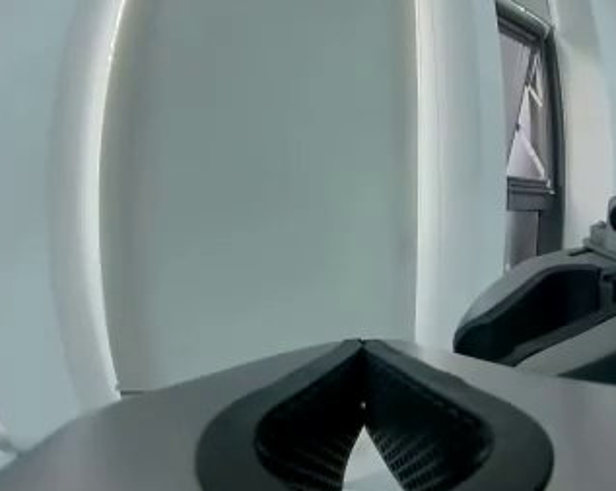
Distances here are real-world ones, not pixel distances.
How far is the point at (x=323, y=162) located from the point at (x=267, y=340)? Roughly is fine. roughly 0.42 m
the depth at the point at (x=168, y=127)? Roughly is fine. roughly 0.55 m
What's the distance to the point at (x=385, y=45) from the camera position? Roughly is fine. roughly 0.61 m
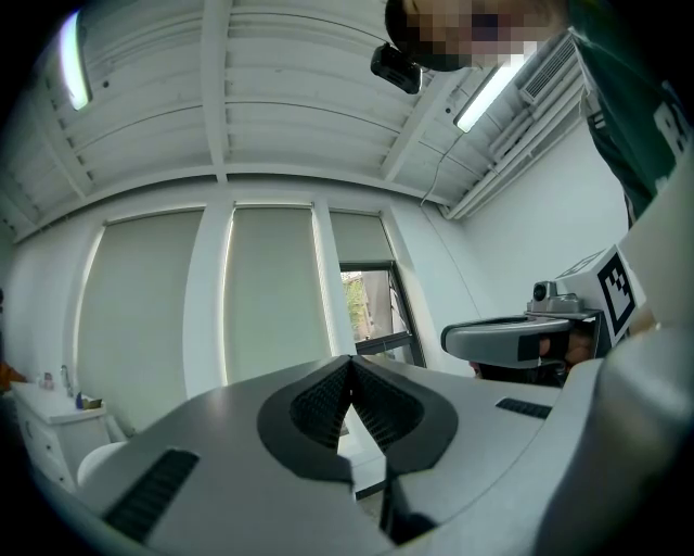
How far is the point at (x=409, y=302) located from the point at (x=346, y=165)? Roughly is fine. roughly 1.46 m
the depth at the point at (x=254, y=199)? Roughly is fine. roughly 1.25 m
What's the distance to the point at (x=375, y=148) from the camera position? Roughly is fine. roughly 1.30 m
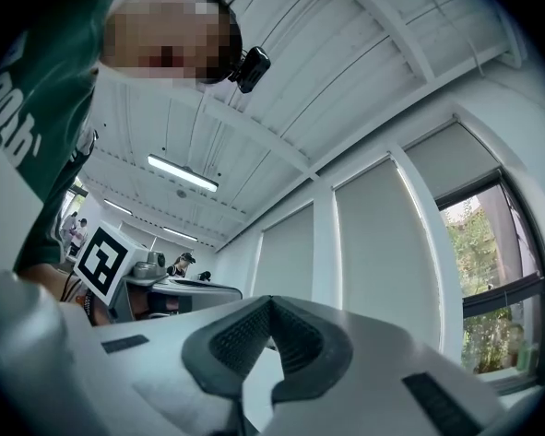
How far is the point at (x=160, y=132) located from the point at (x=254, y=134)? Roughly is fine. roughly 1.33 m
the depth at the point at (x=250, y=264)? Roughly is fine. roughly 2.37 m
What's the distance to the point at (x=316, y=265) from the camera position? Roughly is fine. roughly 1.20 m
